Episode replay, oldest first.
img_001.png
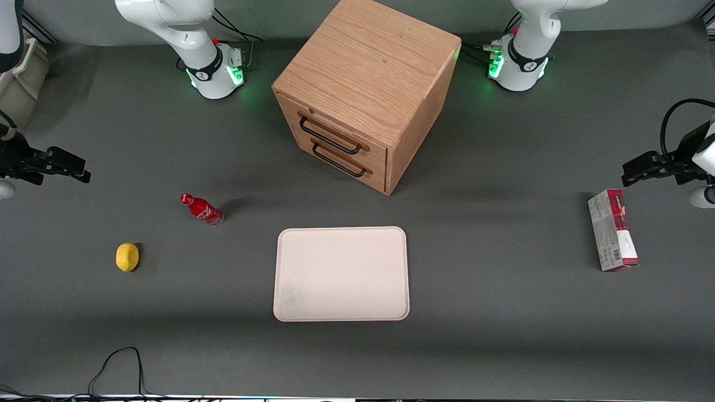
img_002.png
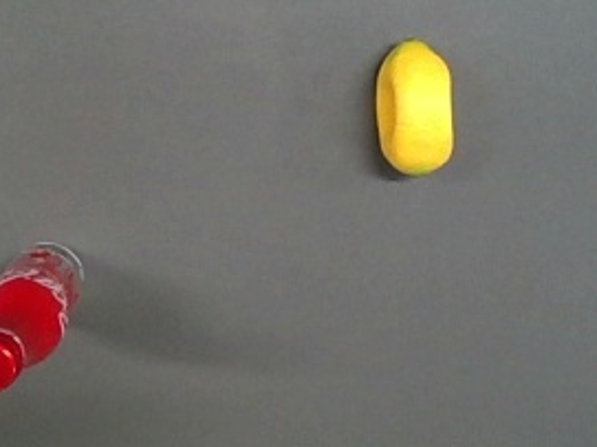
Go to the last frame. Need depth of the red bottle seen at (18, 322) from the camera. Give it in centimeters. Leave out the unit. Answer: 43
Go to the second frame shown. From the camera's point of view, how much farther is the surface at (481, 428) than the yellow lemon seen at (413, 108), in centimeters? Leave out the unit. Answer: 10
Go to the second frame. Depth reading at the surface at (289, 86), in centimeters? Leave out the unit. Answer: 58
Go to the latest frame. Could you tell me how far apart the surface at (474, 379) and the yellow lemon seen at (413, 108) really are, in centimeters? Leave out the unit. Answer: 21
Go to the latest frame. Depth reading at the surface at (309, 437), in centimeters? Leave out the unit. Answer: 63
